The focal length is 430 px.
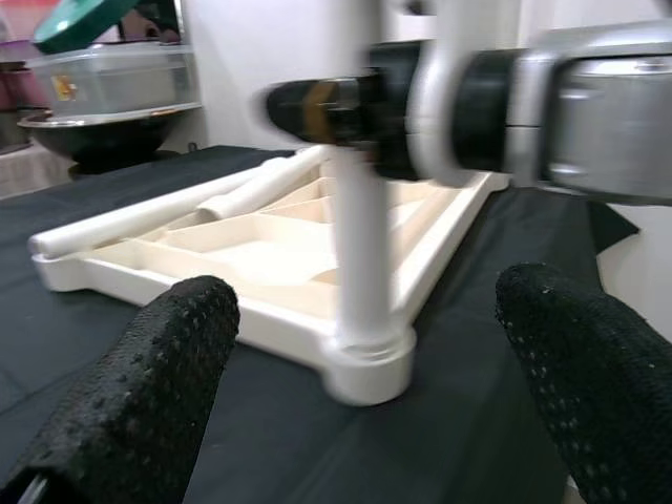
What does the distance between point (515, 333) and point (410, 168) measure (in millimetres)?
98

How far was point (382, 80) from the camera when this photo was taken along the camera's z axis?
6.48 inches

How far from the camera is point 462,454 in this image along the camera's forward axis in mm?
235

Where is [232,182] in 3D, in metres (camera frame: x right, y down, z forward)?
(-0.130, -0.084, 0.521)

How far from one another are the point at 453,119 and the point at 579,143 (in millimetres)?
42

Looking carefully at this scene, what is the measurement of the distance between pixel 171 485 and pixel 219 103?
0.967 m

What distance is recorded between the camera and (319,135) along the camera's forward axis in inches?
7.02

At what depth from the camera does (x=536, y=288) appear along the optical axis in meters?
0.086

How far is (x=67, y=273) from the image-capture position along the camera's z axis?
38.5cm

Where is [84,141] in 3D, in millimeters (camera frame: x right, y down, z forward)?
(-518, -223, 865)

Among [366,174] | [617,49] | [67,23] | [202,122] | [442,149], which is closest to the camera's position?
[617,49]

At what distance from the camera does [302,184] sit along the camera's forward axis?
1.931ft

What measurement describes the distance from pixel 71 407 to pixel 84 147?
98.0 cm

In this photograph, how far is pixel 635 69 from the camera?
0.124 meters

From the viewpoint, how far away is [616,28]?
13.1 centimetres

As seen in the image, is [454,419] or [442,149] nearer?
[442,149]

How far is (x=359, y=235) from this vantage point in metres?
0.219

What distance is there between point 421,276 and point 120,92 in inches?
31.58

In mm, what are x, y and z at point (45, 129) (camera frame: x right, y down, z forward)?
(-584, -242, 847)

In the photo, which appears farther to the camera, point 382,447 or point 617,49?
point 382,447

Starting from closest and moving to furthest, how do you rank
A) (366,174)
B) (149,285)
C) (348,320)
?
(366,174)
(348,320)
(149,285)

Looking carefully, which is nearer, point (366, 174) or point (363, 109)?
point (363, 109)

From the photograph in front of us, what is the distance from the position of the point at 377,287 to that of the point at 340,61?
118mm
